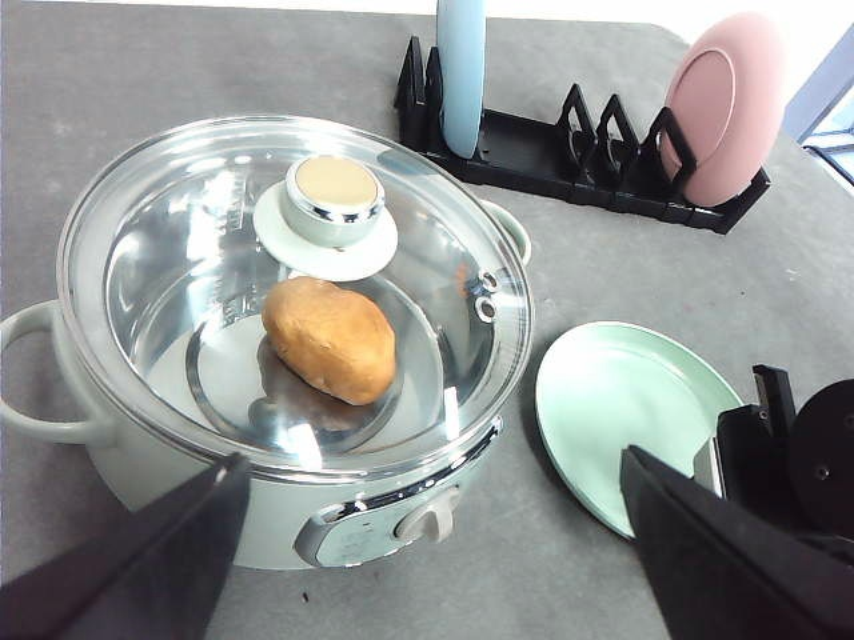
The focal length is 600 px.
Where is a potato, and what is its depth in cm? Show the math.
Location: (330, 334)
Edges: (264, 308), (394, 367)
Apparent size = sqrt((394 - 264)**2 + (367 - 308)**2) = 143 px
True size ~ 8.4 cm
Depth = focal length * true size / apparent size = 600 * 8.4 / 143 = 35.2 cm
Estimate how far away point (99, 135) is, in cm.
52.7
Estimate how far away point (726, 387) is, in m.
0.535
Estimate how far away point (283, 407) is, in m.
0.379
